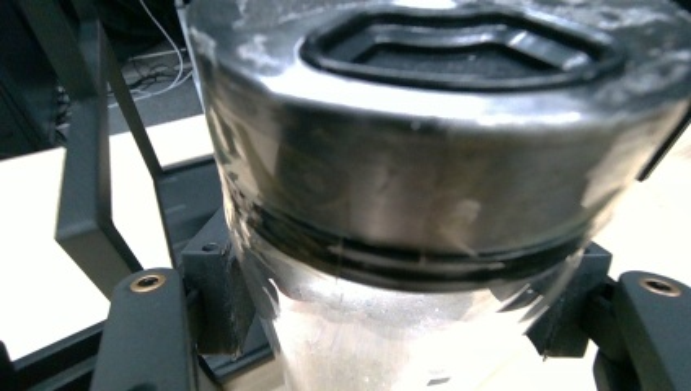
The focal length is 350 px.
What's the distance from my viewpoint to the surface at 158,342?
[1] 9.2 centimetres
[2] 15.2 centimetres
[3] 5.5 centimetres
[4] 25.3 centimetres
=> 3
What's the distance from my viewpoint to the surface at 574,315?
[1] 7.6 centimetres
[2] 1.6 centimetres
[3] 16.5 centimetres
[4] 3.5 centimetres
=> 1
What's the distance from my viewpoint to the surface at 196,98?
[1] 176.3 centimetres
[2] 282.5 centimetres
=> 1
What's the distance from my viewpoint to the surface at 685,189?
[1] 31.0 centimetres
[2] 15.4 centimetres
=> 1
What's the distance from my viewpoint to the surface at 66,61?
[1] 5.9 centimetres
[2] 12.6 centimetres
[3] 26.8 centimetres
[4] 57.2 centimetres
=> 2
What's the distance from my viewpoint to the surface at 165,121?
[1] 75.6 centimetres
[2] 35.5 centimetres
[3] 160.9 centimetres
[4] 342.4 centimetres
=> 3
